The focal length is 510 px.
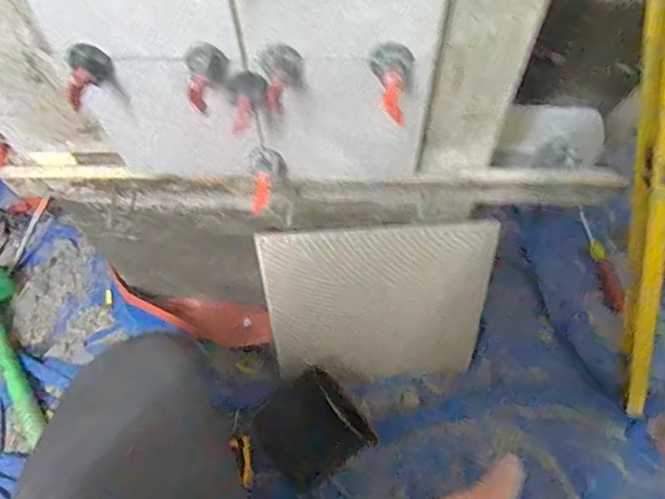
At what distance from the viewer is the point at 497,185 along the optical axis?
53.6cm

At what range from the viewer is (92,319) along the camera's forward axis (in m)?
0.863

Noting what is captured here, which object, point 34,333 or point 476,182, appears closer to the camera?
point 476,182

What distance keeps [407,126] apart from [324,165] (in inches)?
3.75

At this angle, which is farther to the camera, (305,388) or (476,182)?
(305,388)

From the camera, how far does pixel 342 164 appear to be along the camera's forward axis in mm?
517

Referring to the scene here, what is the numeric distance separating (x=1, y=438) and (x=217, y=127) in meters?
0.639

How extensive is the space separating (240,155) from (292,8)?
6.77 inches

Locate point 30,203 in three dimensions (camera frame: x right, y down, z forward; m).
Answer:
(-0.572, -0.088, 0.965)

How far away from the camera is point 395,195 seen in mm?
568

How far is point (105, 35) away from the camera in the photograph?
395mm

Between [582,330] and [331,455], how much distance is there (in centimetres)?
46.7

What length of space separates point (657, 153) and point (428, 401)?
500mm

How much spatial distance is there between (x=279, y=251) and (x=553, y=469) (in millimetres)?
516

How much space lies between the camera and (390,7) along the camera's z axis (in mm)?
358

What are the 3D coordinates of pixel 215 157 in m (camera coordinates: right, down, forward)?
(-0.117, -0.092, 0.511)

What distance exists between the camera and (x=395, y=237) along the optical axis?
63.2cm

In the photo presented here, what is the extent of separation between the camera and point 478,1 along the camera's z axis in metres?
0.369

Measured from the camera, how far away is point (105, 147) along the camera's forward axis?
1.704 ft

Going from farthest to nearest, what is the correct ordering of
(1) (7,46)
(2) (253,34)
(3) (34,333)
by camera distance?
1. (3) (34,333)
2. (1) (7,46)
3. (2) (253,34)

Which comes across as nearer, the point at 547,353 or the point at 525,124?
the point at 547,353

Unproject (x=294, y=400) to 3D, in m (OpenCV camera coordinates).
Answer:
(-0.059, 0.233, 0.786)

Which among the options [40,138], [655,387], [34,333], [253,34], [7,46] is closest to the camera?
[253,34]
